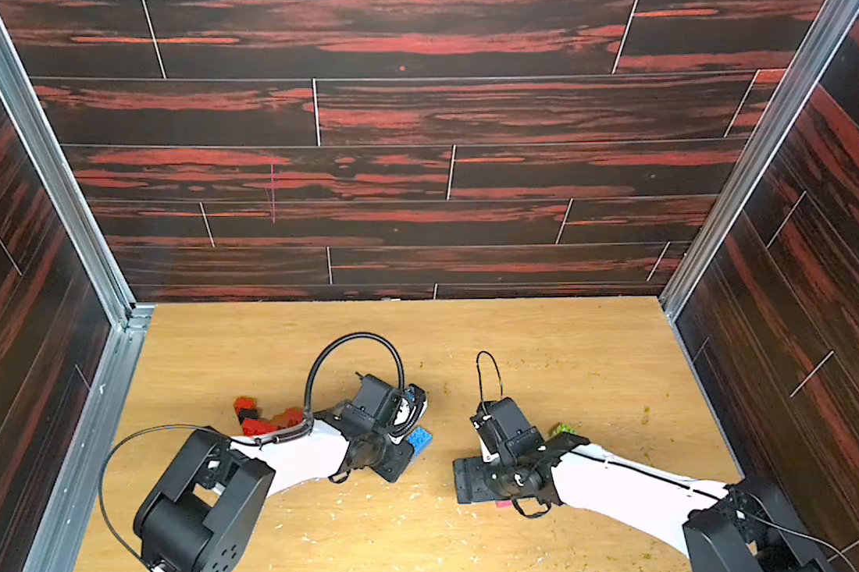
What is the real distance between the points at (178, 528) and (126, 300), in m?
0.847
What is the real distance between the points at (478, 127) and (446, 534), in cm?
65.7
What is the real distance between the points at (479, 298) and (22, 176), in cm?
86.1
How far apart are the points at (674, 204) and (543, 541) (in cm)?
66.2
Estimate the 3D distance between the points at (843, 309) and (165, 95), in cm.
103.6
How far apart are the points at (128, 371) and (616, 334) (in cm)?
100.8
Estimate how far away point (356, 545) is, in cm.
91.1
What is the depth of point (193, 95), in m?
0.889
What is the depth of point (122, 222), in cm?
108.5
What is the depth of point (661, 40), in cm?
82.7
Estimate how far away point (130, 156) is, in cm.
97.4
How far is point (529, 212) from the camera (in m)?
1.064
